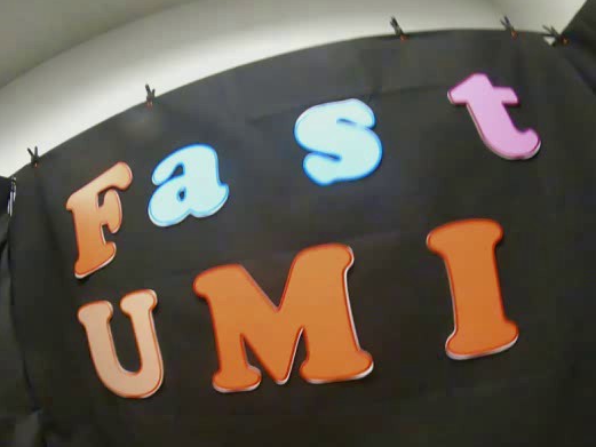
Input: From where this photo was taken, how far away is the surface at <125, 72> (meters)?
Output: 1.360 m.
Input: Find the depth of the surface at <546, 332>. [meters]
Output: 0.641 m.
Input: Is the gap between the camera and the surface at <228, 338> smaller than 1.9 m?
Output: Yes.
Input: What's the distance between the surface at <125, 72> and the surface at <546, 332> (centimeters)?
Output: 174.2 cm.
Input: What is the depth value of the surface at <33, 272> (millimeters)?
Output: 1055 mm.
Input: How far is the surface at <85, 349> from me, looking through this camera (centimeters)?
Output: 92.9 cm.
